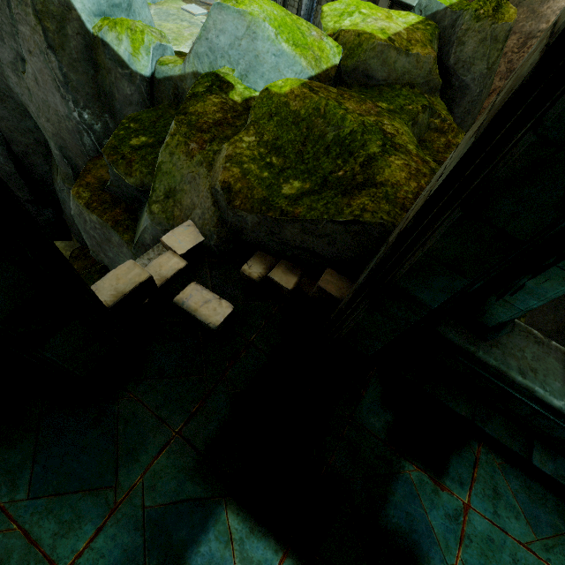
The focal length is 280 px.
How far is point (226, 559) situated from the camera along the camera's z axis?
7.30 ft

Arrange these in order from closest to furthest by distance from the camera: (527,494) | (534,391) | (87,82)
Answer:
(534,391) < (527,494) < (87,82)

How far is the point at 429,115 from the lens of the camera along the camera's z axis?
16.7 ft

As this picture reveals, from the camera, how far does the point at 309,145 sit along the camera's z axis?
3664 millimetres

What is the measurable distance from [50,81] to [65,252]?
6832 mm

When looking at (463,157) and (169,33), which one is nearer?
(463,157)

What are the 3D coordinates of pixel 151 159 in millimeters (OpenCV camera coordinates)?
(-2027, -1904, 4367)

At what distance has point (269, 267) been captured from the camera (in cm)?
359

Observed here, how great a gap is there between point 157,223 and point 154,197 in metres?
0.37

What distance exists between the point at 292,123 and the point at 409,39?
392 centimetres

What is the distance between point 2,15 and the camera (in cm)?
452

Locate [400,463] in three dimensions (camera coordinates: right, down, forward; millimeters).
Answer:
(1168, 1797, 2799)

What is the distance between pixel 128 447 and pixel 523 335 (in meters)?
3.77

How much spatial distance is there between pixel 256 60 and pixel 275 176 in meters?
2.35

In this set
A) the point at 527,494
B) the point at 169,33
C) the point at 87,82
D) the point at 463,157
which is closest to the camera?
the point at 463,157

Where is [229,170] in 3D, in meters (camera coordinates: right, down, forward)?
(-0.64, -1.34, 3.40)

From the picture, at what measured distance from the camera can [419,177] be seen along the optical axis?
328cm

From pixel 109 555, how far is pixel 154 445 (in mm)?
737

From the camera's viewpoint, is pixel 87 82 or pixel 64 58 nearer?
pixel 64 58

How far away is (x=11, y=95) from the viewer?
5816 mm

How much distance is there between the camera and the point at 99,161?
5531mm

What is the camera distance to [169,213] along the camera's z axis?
386 cm

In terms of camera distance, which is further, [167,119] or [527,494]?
[167,119]
